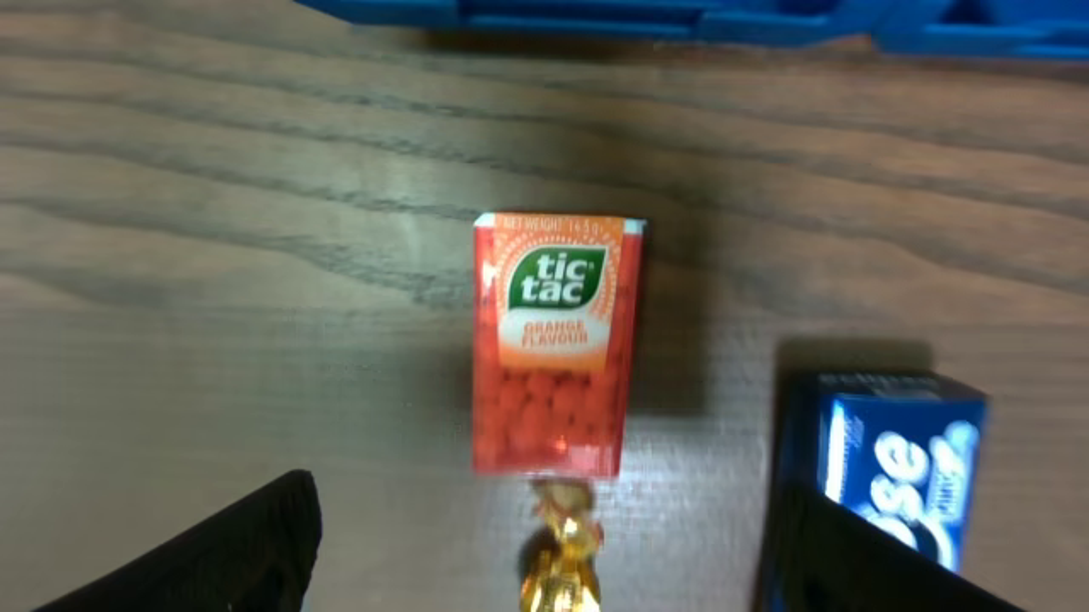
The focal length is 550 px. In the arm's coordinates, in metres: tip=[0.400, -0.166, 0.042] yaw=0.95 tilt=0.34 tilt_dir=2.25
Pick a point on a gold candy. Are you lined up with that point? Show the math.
Gold candy: at (565, 553)
Where the gripper would land: (529, 433)
Gap right in the picture ~ 0.010 m
Gap up in the picture ~ -0.037 m
Picture right, in the arm's axes = (cos(yaw), sin(yaw)) = (cos(0.95), sin(0.95)) = (0.582, 0.813)
Picture up, in the arm's axes = (-sin(yaw), cos(yaw)) = (-0.813, 0.582)
Move = gap right * picture right + gap up * picture up = 0.010 * (0.582, 0.813) + (-0.037) * (-0.813, 0.582) = (0.036, -0.013) m
Goal = tip + move = (0.400, -0.166) + (0.036, -0.013) = (0.436, -0.179) m
Distance to move = sqrt(0.036**2 + (-0.013)**2) = 0.038 m
Lined up (within 0.02 m)? 0.038 >= 0.02, so no
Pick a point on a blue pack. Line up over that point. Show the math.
Blue pack: at (885, 468)
Where the gripper would land: (529, 433)
Gap right in the picture ~ 0.081 m
Gap up in the picture ~ -0.005 m
Picture right, in the arm's axes = (cos(yaw), sin(yaw)) = (cos(0.95), sin(0.95)) = (0.582, 0.813)
Picture up, in the arm's axes = (-sin(yaw), cos(yaw)) = (-0.813, 0.582)
Move = gap right * picture right + gap up * picture up = 0.081 * (0.582, 0.813) + (-0.005) * (-0.813, 0.582) = (0.051, 0.063) m
Goal = tip + move = (0.400, -0.166) + (0.051, 0.063) = (0.451, -0.103) m
Distance to move = sqrt(0.051**2 + 0.063**2) = 0.081 m
Lined up already (within 0.02 m)? 0.081 >= 0.02, so no
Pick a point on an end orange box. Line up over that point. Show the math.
End orange box: at (558, 340)
Where the gripper would land: (529, 433)
Gap right in the picture ~ 0.007 m
Gap up in the picture ~ 0.023 m
Picture right, in the arm's axes = (cos(yaw), sin(yaw)) = (cos(0.95), sin(0.95)) = (0.582, 0.813)
Picture up, in the arm's axes = (-sin(yaw), cos(yaw)) = (-0.813, 0.582)
Move = gap right * picture right + gap up * picture up = 0.007 * (0.582, 0.813) + 0.023 * (-0.813, 0.582) = (-0.015, 0.019) m
Goal = tip + move = (0.400, -0.166) + (-0.015, 0.019) = (0.385, -0.147) m
Distance to move = sqrt((-0.015)**2 + 0.019**2) = 0.024 m
Lined up already (within 0.02 m)? 0.024 >= 0.02, so no
